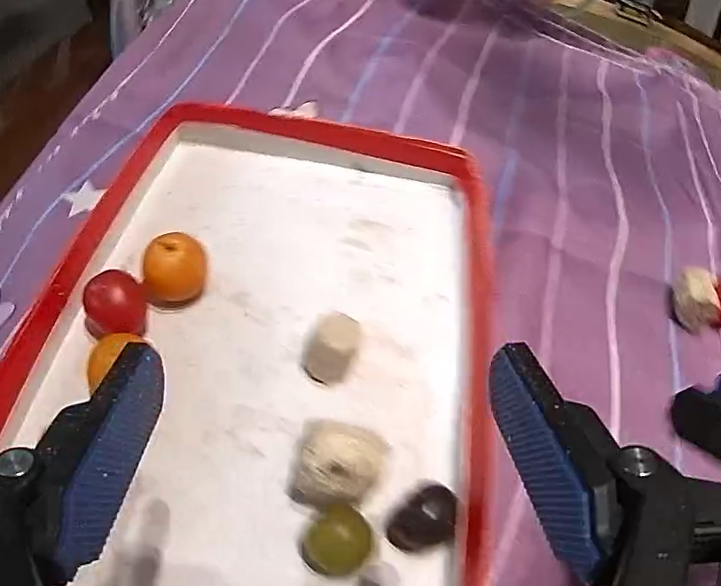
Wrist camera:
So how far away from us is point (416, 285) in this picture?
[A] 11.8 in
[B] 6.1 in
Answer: [A] 11.8 in
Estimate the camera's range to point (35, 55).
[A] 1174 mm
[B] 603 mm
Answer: [B] 603 mm
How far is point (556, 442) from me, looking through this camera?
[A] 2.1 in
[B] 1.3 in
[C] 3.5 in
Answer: [C] 3.5 in
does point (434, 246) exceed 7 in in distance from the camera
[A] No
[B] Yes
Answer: [B] Yes
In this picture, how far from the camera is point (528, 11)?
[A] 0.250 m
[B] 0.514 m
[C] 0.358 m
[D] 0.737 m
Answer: [B] 0.514 m
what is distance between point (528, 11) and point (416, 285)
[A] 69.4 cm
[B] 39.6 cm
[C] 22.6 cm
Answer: [B] 39.6 cm
